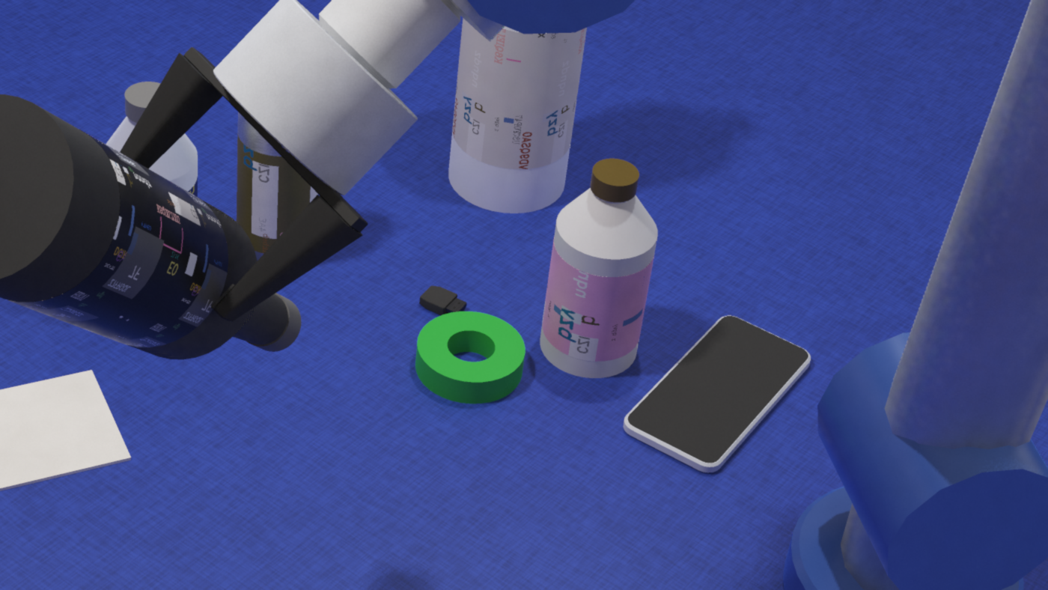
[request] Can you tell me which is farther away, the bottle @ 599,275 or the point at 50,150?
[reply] the bottle @ 599,275
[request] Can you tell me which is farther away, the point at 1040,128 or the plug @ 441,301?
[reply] the plug @ 441,301
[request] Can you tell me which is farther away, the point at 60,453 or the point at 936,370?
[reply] the point at 60,453
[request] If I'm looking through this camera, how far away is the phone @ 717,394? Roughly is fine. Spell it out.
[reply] one hundred thirty-four centimetres
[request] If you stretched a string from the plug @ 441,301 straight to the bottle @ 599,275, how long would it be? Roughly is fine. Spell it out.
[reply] fourteen centimetres
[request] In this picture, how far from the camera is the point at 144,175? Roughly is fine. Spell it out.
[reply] eighty-six centimetres
